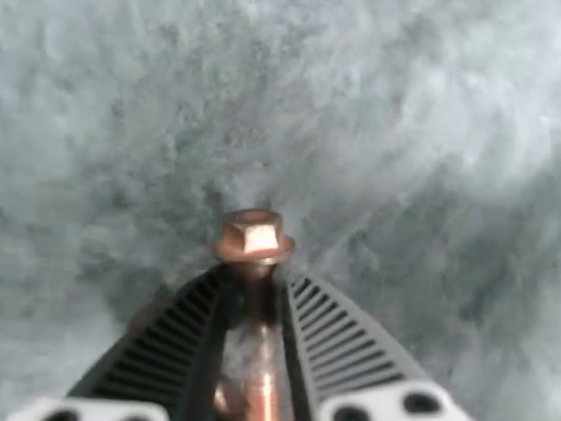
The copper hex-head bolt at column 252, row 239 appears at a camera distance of 4.5 inches.
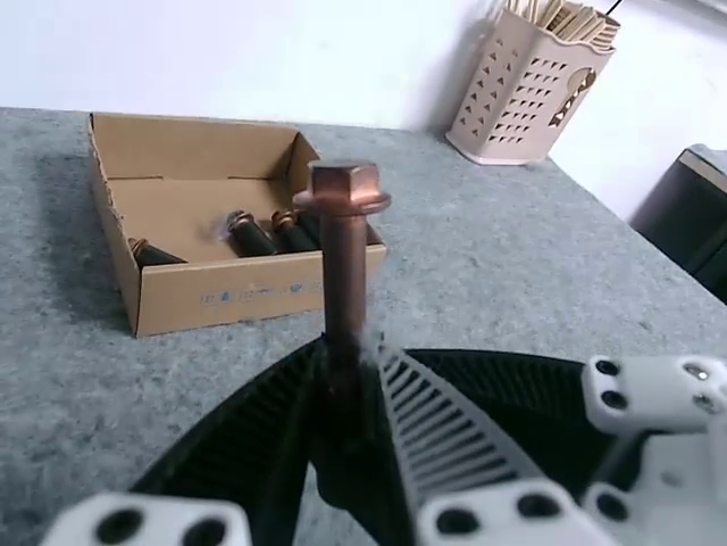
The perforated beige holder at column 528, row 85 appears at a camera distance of 22.2 inches.
